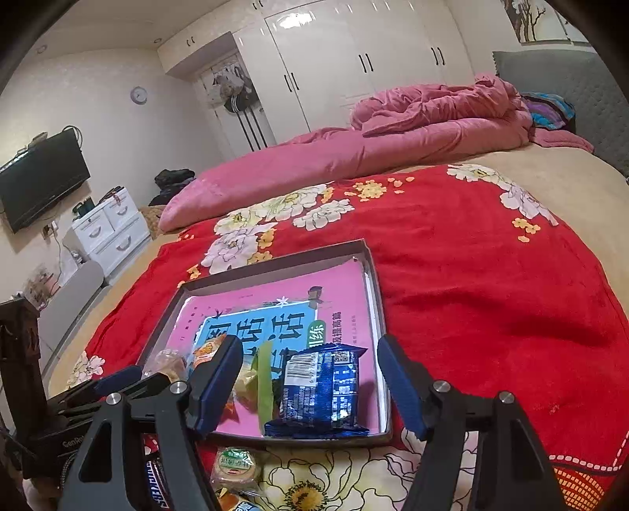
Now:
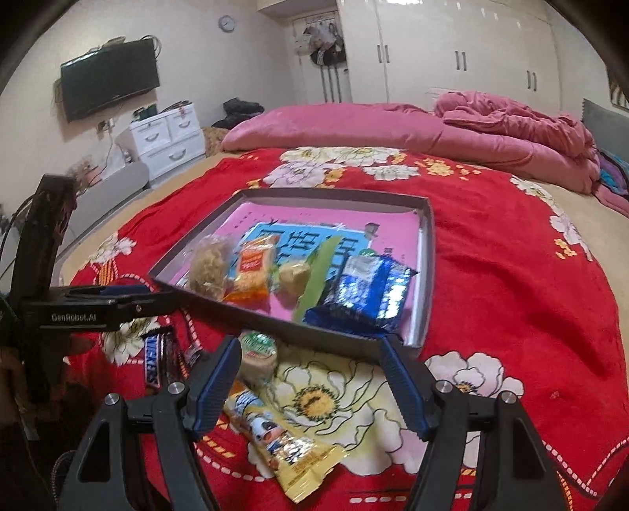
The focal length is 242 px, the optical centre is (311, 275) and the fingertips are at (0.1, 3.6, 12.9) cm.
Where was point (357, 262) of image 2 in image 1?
[297, 366]
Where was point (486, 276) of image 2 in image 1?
[448, 307]
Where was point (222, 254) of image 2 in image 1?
[178, 372]
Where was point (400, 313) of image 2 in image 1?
[354, 408]
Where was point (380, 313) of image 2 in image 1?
[334, 415]
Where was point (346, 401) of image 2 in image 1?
[333, 490]
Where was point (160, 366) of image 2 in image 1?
[162, 490]
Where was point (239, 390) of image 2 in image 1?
[233, 504]
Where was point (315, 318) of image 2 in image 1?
[275, 431]
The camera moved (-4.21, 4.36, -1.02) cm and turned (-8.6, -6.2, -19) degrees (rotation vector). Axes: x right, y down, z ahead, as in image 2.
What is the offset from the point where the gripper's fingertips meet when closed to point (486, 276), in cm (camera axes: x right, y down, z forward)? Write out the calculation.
In image 1: (448, 307)
Lens distortion: too large to triangulate
Depth by eye ≈ 20.1 cm
Right of the camera ≈ 17.9 cm
Down from the camera ≈ 0.1 cm
From the fingertips = (right, down, depth) - fingertips = (17.9, 0.1, 20.1) - (0.1, 3.6, 12.9) = (17.8, -3.5, 7.2) cm
Would the fingertips close on that exact spot? no
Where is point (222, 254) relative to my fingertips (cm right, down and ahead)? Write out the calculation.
In image 1: (178, 372)
Lens distortion: too large to triangulate
Depth by eye ≈ 24.2 cm
Right of the camera ≈ -9.4 cm
Down from the camera ≈ -2.2 cm
From the fingertips = (right, down, depth) - fingertips = (-9.4, -2.2, 24.2) - (0.1, 3.6, 12.9) = (-9.5, -5.8, 11.3) cm
Would the fingertips close on that exact spot? no
